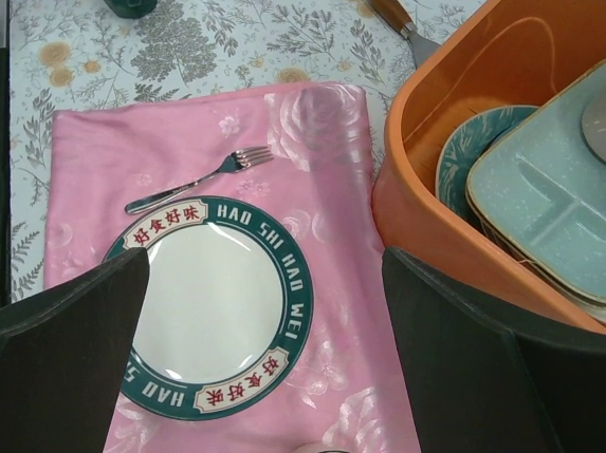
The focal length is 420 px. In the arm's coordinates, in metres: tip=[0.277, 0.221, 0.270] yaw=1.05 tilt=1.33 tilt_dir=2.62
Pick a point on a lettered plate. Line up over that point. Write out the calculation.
Lettered plate: at (223, 328)
Going straight down, the gripper lands at: (261, 348)
Error right in the image ≈ -0.034 m
Error up in the image ≈ 0.016 m
Image right, in the arm's axes = (cos(yaw), sin(yaw)) = (cos(1.05), sin(1.05)) = (0.498, 0.867)
Image up, in the arm's axes = (-sin(yaw), cos(yaw)) = (-0.867, 0.498)
Move = error right × image right + error up × image up = -0.034 × (0.498, 0.867) + 0.016 × (-0.867, 0.498) = (-0.031, -0.022) m
Goal = tip + move = (0.277, 0.221) + (-0.031, -0.022) = (0.246, 0.199) m
Length of the move = √((-0.031)² + (-0.022)²) = 0.038 m
Lined up to begin with (within 0.02 m)? 0.038 ≥ 0.02, so no
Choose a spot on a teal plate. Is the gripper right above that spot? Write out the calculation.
Teal plate: at (487, 128)
Going straight down, the gripper lands at: (261, 348)
Error right in the image ≈ 0.221 m
Error up in the image ≈ 0.202 m
Image right, in the arm's axes = (cos(yaw), sin(yaw)) = (cos(1.05), sin(1.05)) = (0.498, 0.867)
Image up, in the arm's axes = (-sin(yaw), cos(yaw)) = (-0.867, 0.498)
Move = error right × image right + error up × image up = 0.221 × (0.498, 0.867) + 0.202 × (-0.867, 0.498) = (-0.065, 0.292) m
Goal = tip + move = (0.277, 0.221) + (-0.065, 0.292) = (0.212, 0.513) m
Length of the move = √((-0.065)² + 0.292²) = 0.299 m
Lined up (within 0.02 m)? 0.299 ≥ 0.02, so no
